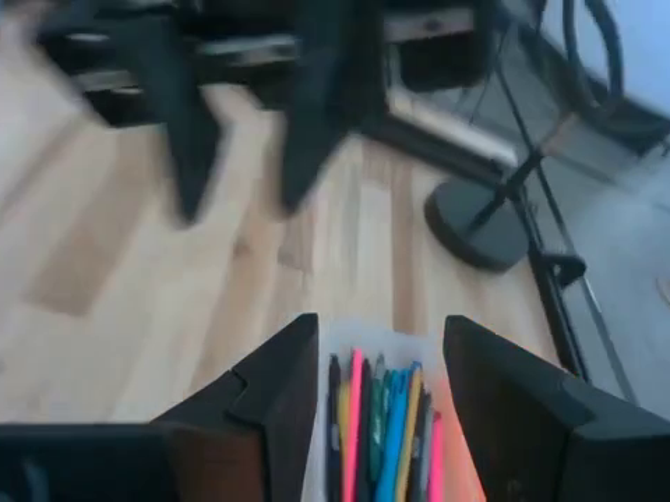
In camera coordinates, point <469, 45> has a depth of 19.0 cm.
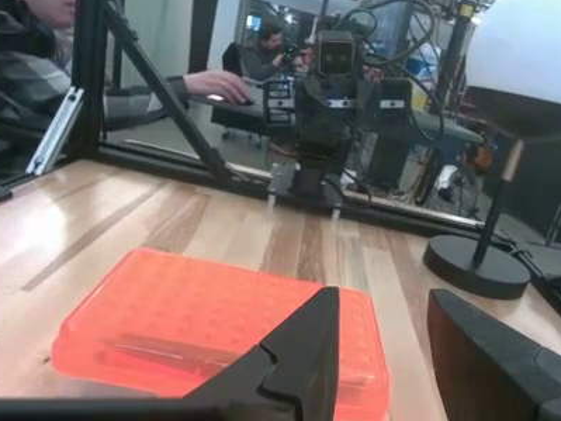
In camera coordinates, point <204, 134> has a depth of 75.2 cm.
